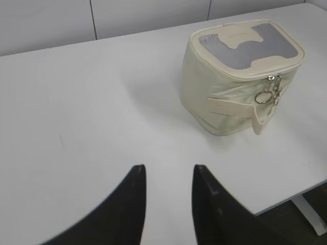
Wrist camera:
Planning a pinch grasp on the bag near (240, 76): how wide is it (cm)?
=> 17.7 cm
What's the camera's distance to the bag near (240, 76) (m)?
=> 0.368 m
